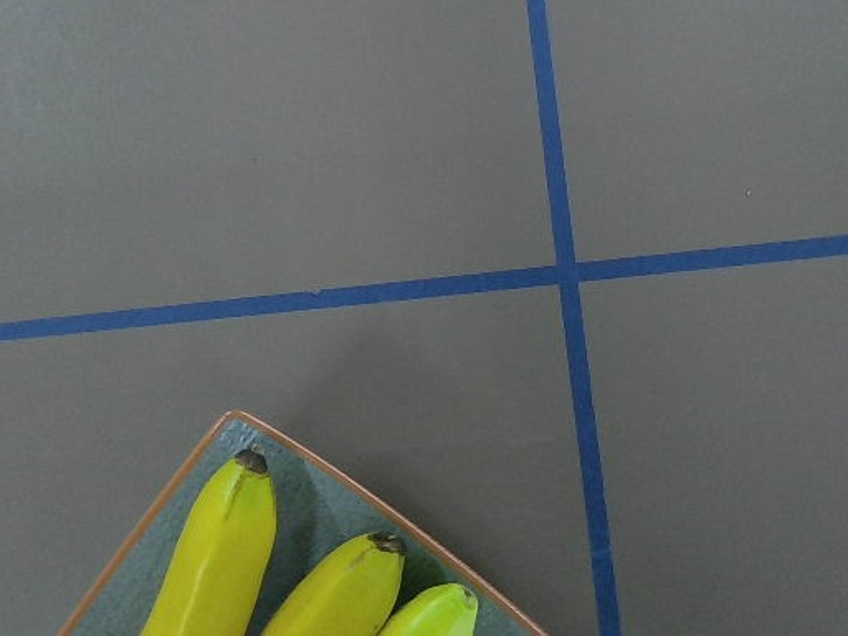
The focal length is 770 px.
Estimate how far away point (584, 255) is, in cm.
40.0
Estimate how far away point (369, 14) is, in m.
0.438
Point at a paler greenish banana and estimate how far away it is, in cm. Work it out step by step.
Pixel: (443, 610)
Opposite edges: (399, 609), (476, 609)
Size in pixels = 476 - 399 = 77 px
Real size ≈ 3.2 cm
Distance from the camera = focal length * real size / size in pixels = 770 * 3.2 / 77 = 32.0 cm
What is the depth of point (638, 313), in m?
0.392
